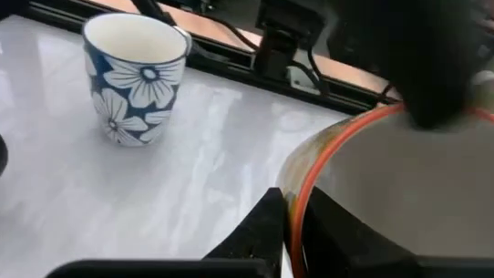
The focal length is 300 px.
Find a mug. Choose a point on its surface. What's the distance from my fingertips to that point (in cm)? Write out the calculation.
Where the fingertips would meet: pixel (287, 198), depth ≈ 10.9 cm
Mug: pixel (136, 47), depth ≈ 23.6 cm
Ahead = object depth - fingertip depth = 23.6 - 10.9 = 12.7 cm
Right of the fingertips ≈ -10.9 cm
Down from the fingertips ≈ -10.0 cm
Straight-line distance = sqrt(ahead^2 + right^2 + down^2) = sqrt(12.7^2 + (-10.9)^2 + (-10.0)^2) = 19.5 cm
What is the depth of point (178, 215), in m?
0.263
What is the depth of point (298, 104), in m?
0.452
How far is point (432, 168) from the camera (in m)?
0.124
